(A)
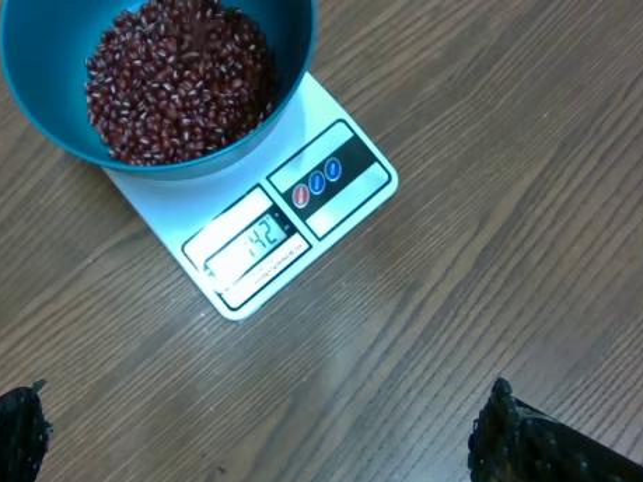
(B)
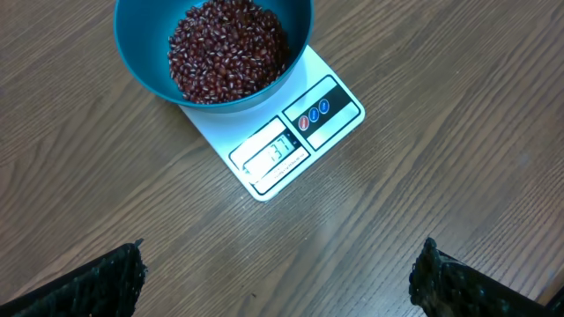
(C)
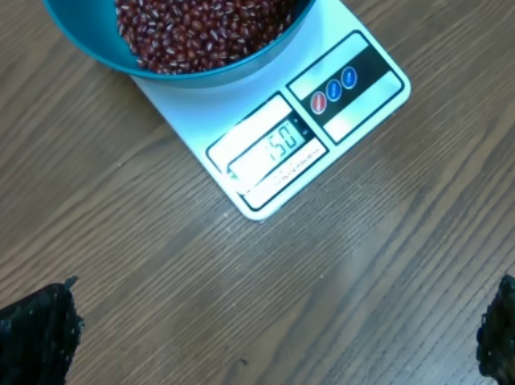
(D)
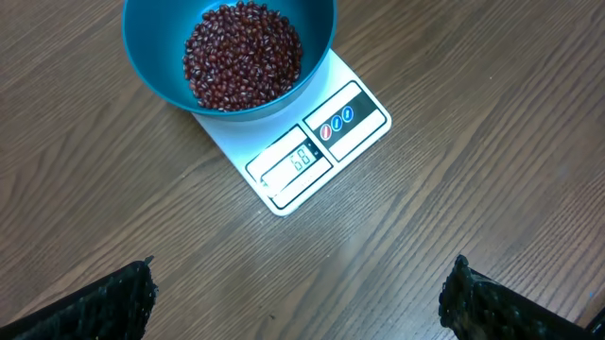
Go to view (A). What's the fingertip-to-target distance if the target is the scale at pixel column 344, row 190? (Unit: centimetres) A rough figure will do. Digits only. 23
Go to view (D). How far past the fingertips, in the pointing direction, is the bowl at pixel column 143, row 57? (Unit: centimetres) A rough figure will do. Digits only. 19
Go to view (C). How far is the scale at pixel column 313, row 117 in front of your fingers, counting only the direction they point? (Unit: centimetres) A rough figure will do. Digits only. 21
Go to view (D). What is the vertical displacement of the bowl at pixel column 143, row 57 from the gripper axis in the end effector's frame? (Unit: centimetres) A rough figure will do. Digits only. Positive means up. +5
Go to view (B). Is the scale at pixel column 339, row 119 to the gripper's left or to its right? right
